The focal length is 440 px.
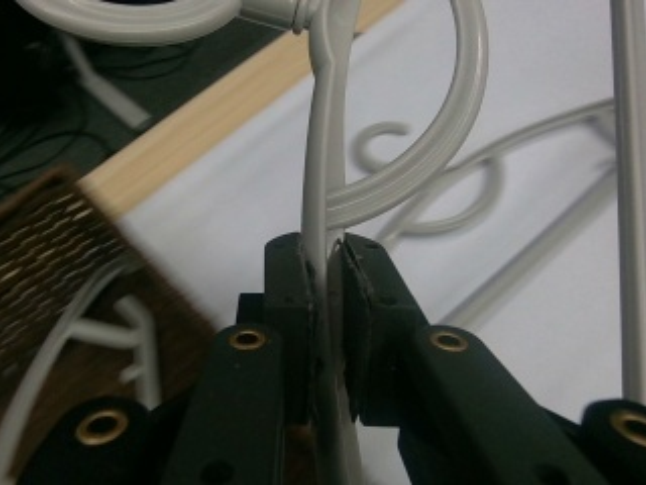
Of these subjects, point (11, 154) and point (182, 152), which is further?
point (11, 154)

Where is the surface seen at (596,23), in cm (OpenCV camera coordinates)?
(28.5, -23.0, 48.5)

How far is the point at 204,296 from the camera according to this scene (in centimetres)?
35.1

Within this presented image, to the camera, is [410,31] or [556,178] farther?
[410,31]

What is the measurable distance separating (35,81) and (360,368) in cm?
172.5

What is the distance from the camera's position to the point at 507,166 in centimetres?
39.8

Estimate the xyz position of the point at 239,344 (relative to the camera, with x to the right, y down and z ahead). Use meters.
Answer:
(-0.013, 0.016, 0.069)

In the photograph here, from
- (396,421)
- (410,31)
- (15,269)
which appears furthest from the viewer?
(410,31)

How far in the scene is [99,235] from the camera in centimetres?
31.4

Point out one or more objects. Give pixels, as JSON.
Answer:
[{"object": "white hanger", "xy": [130, 334]}]

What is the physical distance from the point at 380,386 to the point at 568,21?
54.7 cm

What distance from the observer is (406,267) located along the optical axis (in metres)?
0.353

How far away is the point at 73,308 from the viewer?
0.314 meters

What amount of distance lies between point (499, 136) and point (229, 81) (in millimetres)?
304

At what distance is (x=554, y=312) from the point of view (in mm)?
329

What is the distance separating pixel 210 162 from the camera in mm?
424

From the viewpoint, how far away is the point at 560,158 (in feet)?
1.310

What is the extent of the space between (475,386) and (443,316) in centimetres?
28.0
